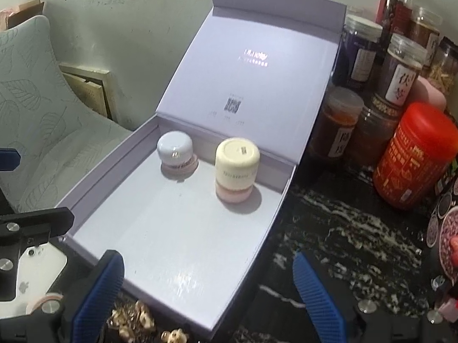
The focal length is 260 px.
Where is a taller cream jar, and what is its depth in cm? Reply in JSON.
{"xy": [236, 168], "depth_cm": 30.5}
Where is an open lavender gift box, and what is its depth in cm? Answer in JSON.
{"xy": [108, 181], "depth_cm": 35.0}
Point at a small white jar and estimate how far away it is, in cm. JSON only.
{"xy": [176, 152], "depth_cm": 35.3}
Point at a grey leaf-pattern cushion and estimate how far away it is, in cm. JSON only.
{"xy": [28, 105], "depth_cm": 61.6}
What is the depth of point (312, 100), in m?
0.33
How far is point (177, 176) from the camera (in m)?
0.38
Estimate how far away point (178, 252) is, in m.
0.31
